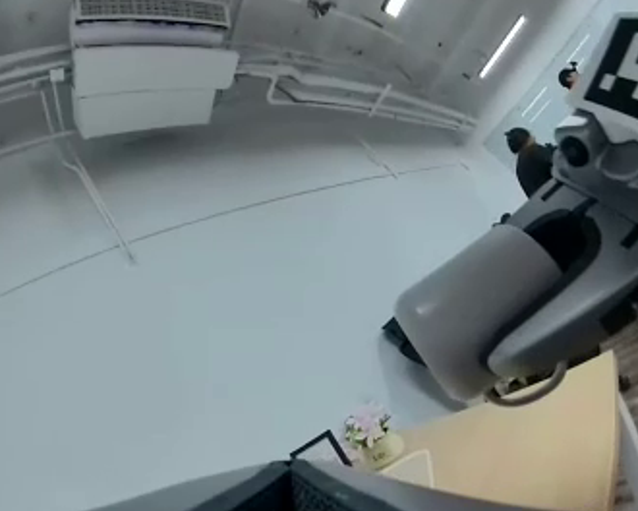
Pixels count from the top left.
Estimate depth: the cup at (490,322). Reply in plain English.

Relative to the camera, the cup at (490,322) sits at a depth of 15.1 cm.

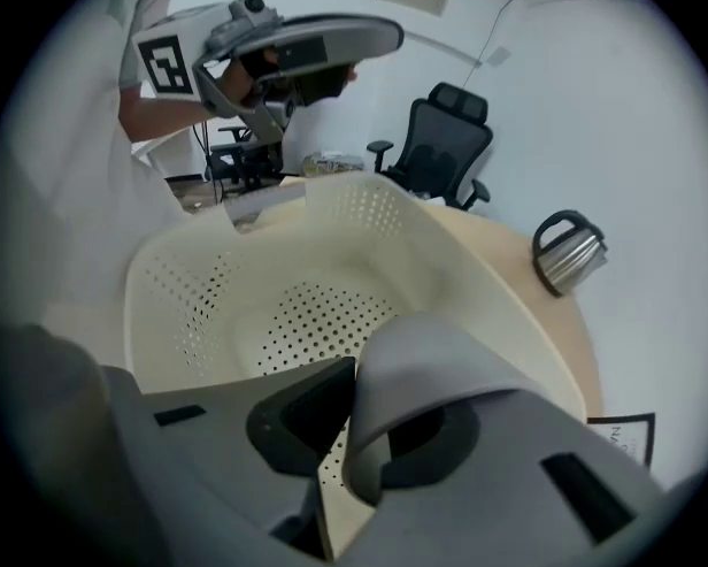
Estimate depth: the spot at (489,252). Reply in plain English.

Relative to the camera, the spot at (489,252) sits at a depth of 38.0 cm.

